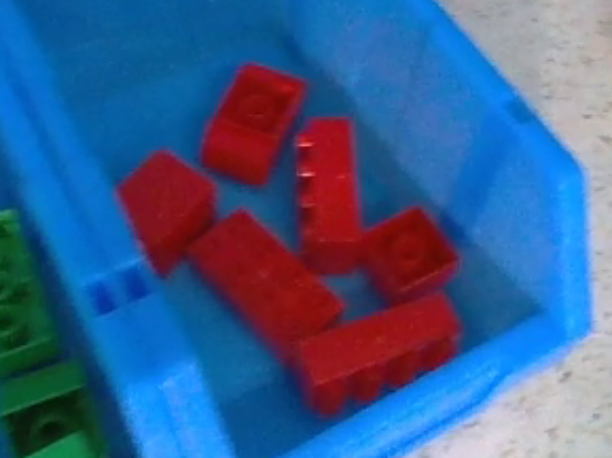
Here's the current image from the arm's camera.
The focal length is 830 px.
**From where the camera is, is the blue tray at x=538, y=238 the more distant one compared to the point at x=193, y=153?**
no

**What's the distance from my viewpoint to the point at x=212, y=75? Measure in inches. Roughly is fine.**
approximately 16 in

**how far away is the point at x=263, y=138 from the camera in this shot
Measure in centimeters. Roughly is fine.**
approximately 37 cm

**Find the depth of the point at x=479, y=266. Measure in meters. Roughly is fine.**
approximately 0.34 m

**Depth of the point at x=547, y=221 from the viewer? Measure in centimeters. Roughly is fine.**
approximately 28 cm

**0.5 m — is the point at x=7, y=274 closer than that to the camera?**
yes

